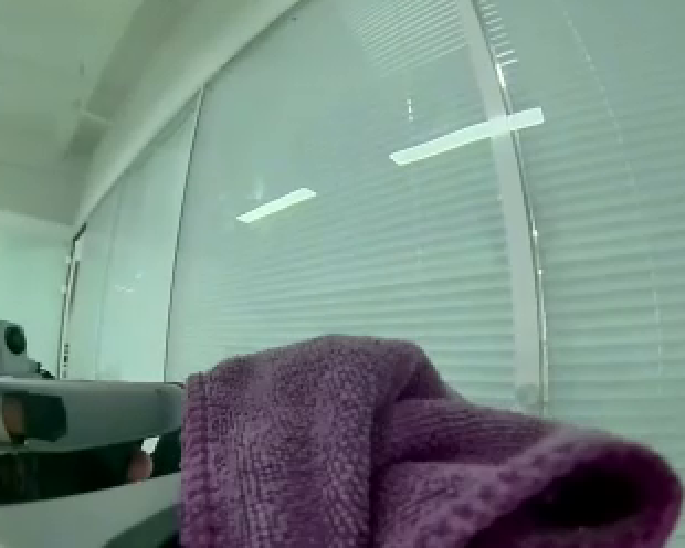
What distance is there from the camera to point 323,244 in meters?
0.725

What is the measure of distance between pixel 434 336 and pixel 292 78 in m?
0.857

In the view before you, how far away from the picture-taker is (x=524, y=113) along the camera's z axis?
19.56 inches

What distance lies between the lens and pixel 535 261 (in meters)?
0.446

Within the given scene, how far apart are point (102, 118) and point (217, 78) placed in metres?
2.487

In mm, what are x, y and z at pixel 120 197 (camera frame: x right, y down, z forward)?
(-1523, -544, 2006)

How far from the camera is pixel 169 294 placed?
3.871ft

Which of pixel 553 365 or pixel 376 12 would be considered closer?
pixel 553 365

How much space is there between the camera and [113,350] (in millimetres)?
1543

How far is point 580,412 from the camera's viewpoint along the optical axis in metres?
0.375

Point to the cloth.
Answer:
(367, 489)

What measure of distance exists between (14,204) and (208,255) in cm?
361.8

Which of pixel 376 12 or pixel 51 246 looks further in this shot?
pixel 51 246

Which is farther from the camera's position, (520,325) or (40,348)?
(40,348)

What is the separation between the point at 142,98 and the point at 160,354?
6.667 feet

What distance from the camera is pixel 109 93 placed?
2481 millimetres

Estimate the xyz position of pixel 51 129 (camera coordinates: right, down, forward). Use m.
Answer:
(-3.113, -1.624, 2.730)

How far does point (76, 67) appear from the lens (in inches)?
82.20
